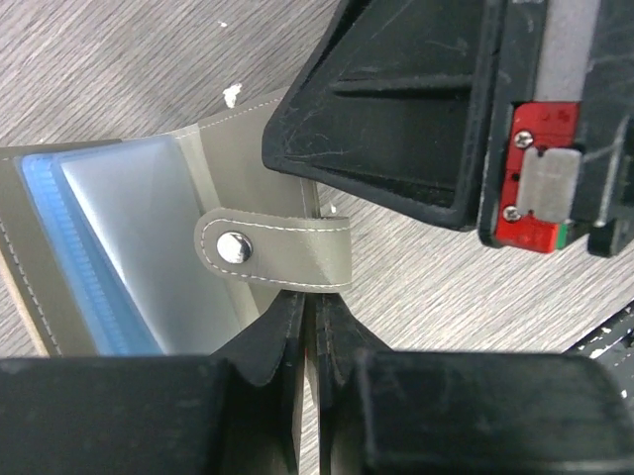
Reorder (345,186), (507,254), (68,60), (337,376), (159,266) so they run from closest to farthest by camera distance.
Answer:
1. (337,376)
2. (345,186)
3. (159,266)
4. (68,60)
5. (507,254)

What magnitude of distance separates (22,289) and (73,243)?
1.8 centimetres

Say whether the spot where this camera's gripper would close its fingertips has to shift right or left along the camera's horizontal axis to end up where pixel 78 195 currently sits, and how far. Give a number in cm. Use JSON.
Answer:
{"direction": "left", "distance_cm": 6.6}

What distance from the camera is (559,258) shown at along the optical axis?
0.200 meters

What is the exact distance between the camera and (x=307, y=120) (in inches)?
4.59

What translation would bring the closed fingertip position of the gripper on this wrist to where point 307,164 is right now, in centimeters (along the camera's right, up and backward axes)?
(0.1, 3.9, 3.0)

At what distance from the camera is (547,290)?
0.202m

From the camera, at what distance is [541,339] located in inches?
8.17

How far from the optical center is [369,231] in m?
0.190

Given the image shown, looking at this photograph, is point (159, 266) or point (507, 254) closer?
point (159, 266)

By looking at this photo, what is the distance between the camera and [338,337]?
9.4 cm

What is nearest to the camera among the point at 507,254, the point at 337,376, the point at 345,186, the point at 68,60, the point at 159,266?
the point at 337,376

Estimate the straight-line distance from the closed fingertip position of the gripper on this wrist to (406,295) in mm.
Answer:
66

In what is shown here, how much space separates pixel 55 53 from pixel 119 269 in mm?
99

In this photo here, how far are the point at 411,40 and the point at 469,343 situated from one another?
0.513 feet

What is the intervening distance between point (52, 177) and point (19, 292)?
0.033 m

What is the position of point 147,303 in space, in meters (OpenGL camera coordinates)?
(-0.054, -0.021, -0.137)

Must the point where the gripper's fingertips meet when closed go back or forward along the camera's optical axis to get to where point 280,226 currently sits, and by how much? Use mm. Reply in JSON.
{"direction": "back", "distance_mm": 34}

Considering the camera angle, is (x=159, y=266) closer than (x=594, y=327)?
Yes

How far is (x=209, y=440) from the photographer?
36 millimetres

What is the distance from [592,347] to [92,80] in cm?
25.8

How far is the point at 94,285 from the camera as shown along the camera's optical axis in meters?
0.124

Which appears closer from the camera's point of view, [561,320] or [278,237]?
[278,237]

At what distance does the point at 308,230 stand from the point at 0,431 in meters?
0.087

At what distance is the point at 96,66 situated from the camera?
169 mm

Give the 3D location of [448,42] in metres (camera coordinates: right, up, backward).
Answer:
(0.026, 0.038, -0.084)

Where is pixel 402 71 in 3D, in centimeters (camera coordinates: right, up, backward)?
(1.9, 3.6, -9.3)
